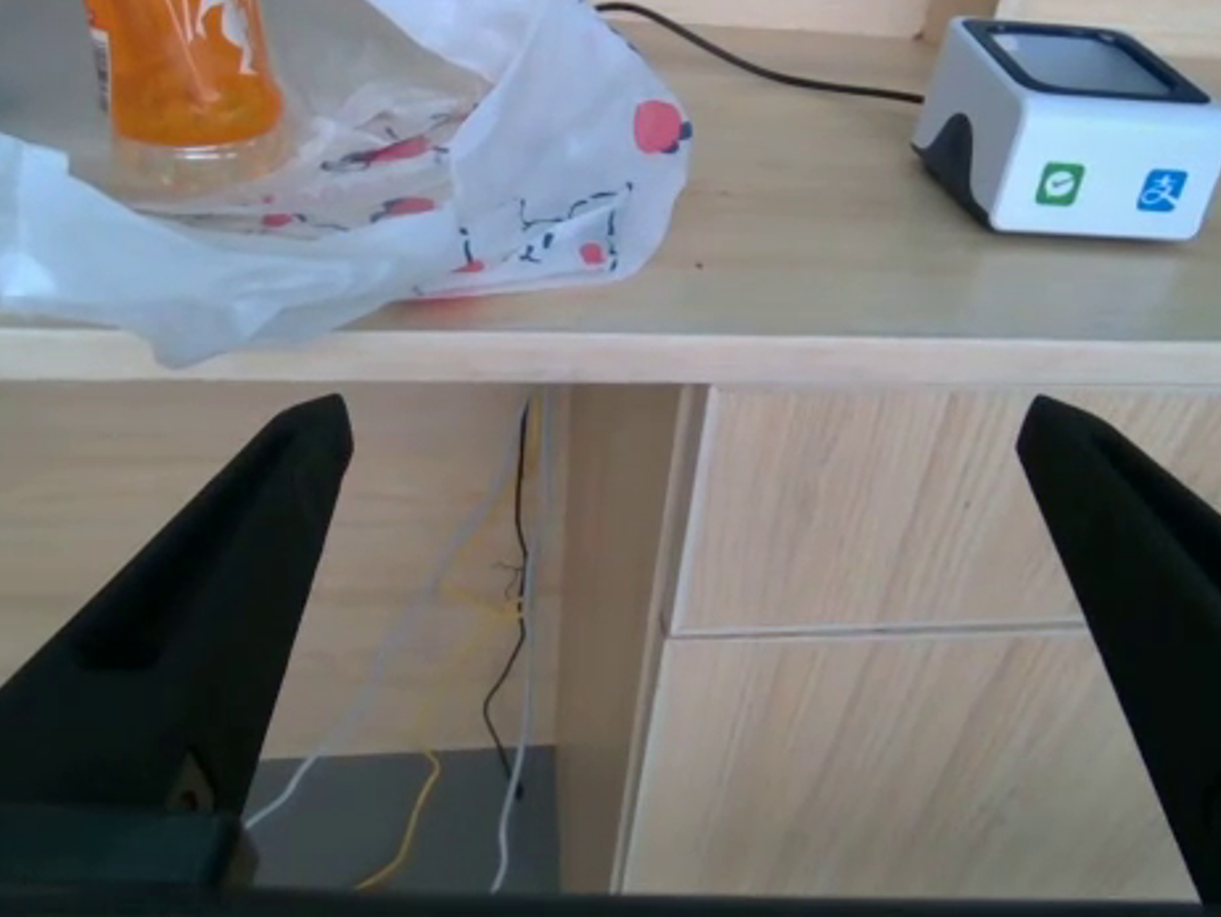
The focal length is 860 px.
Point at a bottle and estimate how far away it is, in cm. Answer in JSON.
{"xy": [191, 93], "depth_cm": 32.8}
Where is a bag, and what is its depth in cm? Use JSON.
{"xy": [484, 175], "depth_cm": 27.3}
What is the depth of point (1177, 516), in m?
0.102
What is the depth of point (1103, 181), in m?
0.353
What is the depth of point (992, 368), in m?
0.306
